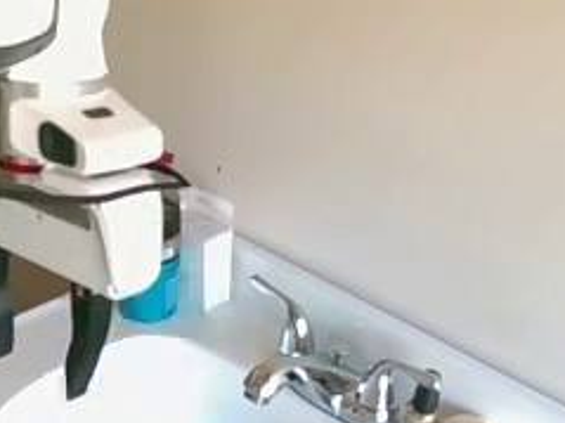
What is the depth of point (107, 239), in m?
0.561
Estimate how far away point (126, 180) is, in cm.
56.2
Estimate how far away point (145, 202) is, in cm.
56.9
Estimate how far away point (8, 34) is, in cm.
49.1
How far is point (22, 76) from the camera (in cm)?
56.7
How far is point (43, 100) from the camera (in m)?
0.558
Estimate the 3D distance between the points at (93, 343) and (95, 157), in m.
0.147
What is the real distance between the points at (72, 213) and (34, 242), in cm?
4.5
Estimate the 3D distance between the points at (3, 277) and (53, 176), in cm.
13.6
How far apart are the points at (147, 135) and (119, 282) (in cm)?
9.1
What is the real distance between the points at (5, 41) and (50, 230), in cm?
14.1
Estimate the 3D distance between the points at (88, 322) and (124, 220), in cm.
9.2
